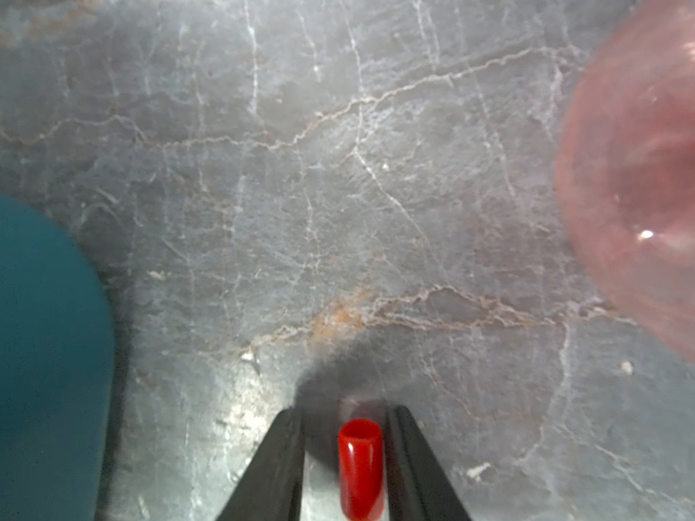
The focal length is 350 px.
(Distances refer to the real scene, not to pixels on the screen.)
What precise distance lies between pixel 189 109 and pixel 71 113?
35 mm

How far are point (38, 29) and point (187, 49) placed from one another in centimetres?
4.5

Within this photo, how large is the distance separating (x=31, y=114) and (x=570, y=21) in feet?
0.492

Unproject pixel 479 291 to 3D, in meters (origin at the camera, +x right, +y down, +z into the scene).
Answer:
(0.036, 0.008, 0.094)

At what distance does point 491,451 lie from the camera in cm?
9.9

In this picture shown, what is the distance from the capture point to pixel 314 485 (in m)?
0.104

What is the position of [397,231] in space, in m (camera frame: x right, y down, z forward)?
(0.014, -0.008, 0.094)

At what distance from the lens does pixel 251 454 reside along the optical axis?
10.4 cm

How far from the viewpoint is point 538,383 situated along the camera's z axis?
9.6 cm

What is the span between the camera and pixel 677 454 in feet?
0.315

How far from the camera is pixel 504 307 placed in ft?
0.310

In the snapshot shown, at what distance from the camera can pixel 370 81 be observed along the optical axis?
90mm

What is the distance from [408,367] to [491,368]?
23mm

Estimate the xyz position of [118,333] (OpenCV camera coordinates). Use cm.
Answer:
(-6.8, 2.0, 10.3)

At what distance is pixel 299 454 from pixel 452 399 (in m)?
0.044

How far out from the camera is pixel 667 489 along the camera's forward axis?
0.319 ft

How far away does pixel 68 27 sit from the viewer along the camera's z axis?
9.4 centimetres

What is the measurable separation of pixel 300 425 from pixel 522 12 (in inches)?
4.54

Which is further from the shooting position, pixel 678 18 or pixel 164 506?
pixel 164 506
